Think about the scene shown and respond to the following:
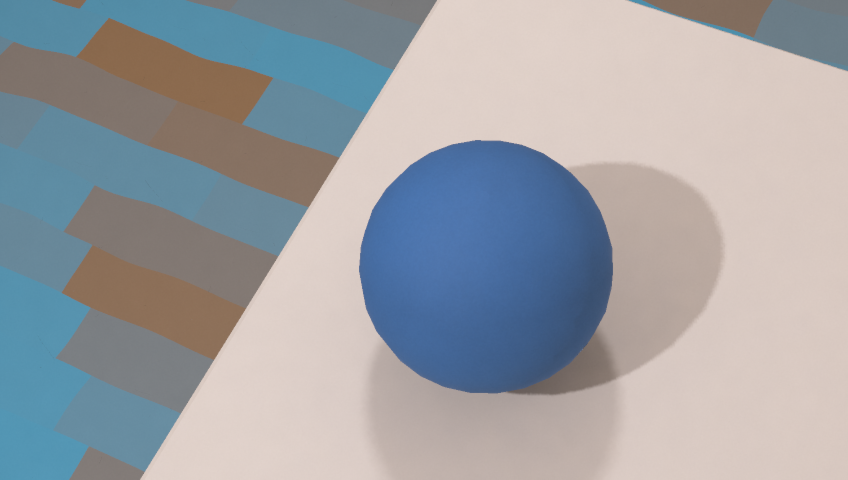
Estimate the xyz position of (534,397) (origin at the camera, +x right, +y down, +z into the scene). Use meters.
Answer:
(0.030, 0.043, 0.417)

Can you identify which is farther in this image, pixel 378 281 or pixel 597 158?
pixel 597 158

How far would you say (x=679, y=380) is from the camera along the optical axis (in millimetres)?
417

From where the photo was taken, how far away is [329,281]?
0.440 metres

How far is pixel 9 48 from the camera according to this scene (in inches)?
61.20

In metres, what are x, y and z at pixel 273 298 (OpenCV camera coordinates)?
(-0.043, 0.017, 0.438)

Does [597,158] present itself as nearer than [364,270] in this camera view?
No

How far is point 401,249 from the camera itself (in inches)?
14.80

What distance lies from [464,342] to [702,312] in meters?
0.087

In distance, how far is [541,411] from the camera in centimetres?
41.4

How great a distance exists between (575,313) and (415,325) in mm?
40

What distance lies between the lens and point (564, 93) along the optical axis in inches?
18.55

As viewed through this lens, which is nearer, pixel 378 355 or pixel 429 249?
pixel 429 249

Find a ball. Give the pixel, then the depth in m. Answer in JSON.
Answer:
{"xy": [486, 266], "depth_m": 0.367}

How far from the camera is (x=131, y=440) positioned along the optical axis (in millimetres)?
1311

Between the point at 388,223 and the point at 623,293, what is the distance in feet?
0.278

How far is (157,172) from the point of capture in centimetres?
146.0

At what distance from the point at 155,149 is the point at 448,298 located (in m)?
1.142
